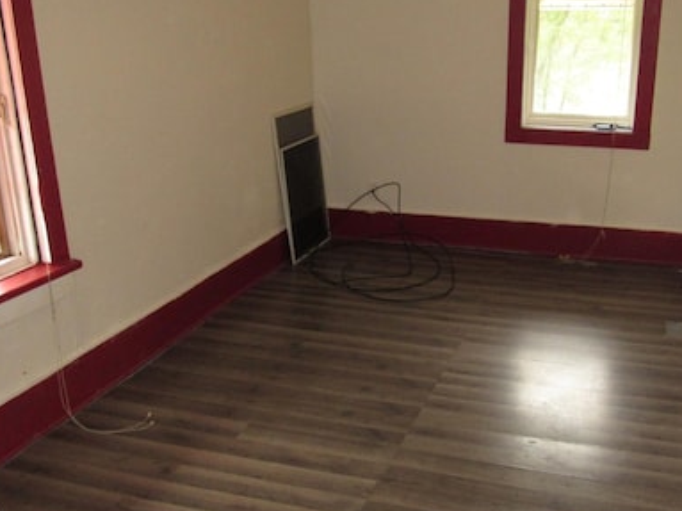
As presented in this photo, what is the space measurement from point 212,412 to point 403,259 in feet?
7.33

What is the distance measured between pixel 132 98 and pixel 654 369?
2.72 meters

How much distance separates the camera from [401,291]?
494cm

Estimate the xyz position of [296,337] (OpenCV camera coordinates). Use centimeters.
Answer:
(-22, 42, 435)

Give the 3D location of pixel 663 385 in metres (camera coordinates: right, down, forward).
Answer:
(1.44, 0.58, 3.66)

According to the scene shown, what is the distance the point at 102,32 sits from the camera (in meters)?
3.73

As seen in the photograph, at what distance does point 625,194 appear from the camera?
5251mm

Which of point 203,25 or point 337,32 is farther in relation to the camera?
point 337,32

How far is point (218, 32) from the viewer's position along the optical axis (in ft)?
15.1

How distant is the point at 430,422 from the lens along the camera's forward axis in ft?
11.3

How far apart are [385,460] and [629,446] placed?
95 cm

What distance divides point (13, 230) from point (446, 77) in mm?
2977

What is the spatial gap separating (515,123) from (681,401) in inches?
93.4

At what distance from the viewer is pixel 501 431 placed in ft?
11.0

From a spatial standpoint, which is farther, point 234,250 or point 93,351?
point 234,250

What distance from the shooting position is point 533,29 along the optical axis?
518 centimetres

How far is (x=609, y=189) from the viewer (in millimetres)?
5279

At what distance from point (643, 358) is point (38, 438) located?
2712 mm

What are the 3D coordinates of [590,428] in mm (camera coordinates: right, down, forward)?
(1011, 701, 3334)

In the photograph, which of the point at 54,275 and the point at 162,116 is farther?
the point at 162,116

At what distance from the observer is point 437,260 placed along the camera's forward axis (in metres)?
5.48

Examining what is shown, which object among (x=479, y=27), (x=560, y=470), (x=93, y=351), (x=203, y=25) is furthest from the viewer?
(x=479, y=27)

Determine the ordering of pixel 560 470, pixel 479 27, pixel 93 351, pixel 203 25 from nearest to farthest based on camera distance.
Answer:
pixel 560 470 → pixel 93 351 → pixel 203 25 → pixel 479 27
